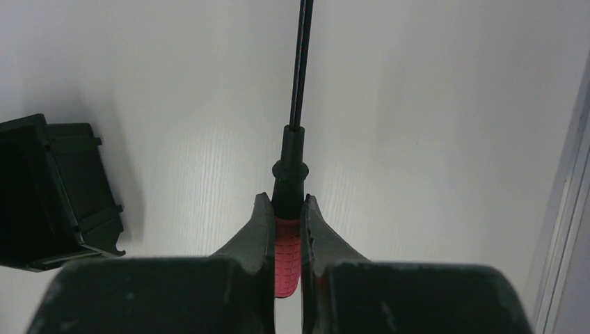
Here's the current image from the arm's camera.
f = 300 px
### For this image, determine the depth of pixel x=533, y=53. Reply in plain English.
Relative to the camera, pixel x=533, y=53 sits at a depth of 33.7 centimeters.

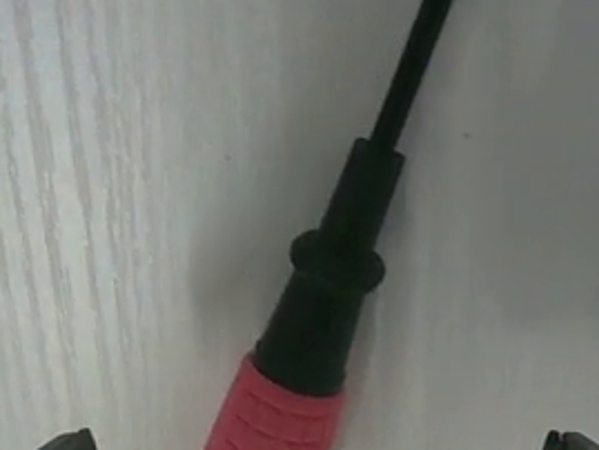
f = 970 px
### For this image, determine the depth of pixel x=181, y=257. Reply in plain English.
Relative to the camera, pixel x=181, y=257 sits at a depth of 17.4 centimeters.

